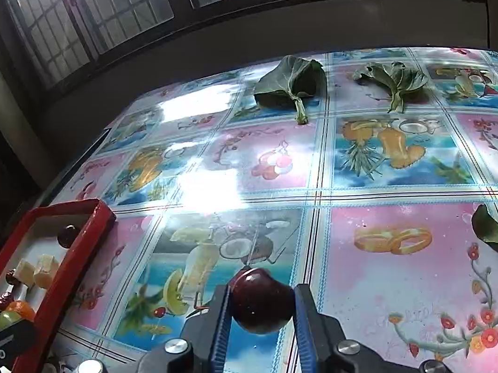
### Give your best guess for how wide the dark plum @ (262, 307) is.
2.9 cm

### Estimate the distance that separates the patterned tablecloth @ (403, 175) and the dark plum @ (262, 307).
17.2 cm

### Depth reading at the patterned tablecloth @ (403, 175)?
21.4 cm

